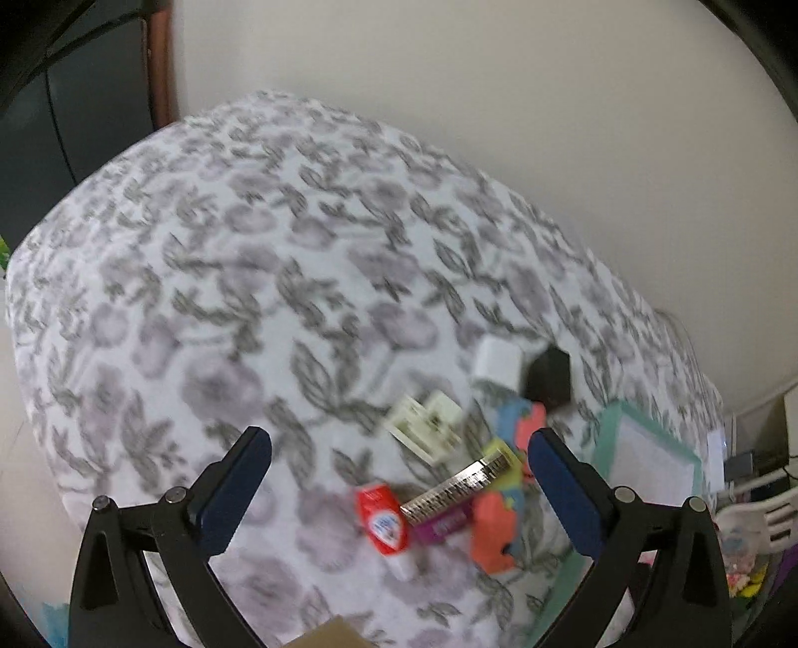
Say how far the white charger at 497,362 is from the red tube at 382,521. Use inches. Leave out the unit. 5.9
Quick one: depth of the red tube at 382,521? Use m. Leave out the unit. 0.173
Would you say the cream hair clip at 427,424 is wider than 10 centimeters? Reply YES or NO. NO
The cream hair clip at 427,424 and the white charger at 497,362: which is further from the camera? white charger
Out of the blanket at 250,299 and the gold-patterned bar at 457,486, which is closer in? gold-patterned bar
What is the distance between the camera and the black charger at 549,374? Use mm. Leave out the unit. 229
